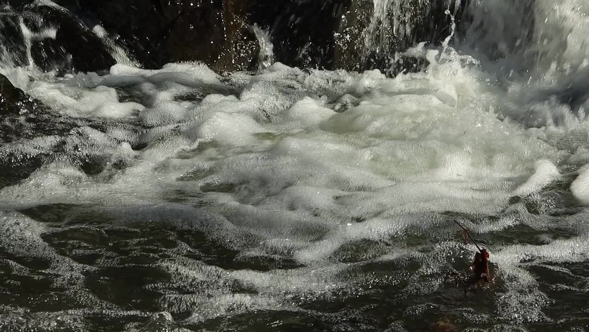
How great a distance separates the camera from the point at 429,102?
17.7 ft

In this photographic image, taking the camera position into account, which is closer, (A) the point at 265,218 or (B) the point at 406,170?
(A) the point at 265,218

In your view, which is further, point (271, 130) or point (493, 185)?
point (271, 130)

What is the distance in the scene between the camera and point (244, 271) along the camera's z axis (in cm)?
315

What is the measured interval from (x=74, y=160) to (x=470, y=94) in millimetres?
3571

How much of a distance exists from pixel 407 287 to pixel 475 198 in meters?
1.21

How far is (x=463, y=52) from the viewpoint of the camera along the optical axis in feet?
21.6

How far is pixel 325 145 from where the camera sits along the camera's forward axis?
472 cm

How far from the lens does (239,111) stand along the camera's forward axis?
5.48m

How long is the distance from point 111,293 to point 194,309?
1.41ft

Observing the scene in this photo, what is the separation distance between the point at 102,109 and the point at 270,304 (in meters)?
3.26

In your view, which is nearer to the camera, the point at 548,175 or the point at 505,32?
the point at 548,175

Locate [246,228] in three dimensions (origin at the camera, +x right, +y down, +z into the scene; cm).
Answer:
(-28, 36, 362)

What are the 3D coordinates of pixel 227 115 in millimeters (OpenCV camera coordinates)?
(-569, -432, 5273)

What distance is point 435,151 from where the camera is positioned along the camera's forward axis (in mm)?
4590

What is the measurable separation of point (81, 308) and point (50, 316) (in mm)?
133

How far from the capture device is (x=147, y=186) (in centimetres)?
416

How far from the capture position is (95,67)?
6.50m

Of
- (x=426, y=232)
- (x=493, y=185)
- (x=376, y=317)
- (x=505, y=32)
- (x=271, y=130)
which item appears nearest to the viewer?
(x=376, y=317)

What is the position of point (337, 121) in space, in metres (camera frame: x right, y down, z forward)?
(0.37, -0.38, 5.31)

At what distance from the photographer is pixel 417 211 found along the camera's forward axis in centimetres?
374

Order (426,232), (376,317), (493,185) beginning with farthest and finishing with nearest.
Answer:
1. (493,185)
2. (426,232)
3. (376,317)

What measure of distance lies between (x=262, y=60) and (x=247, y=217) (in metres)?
3.30
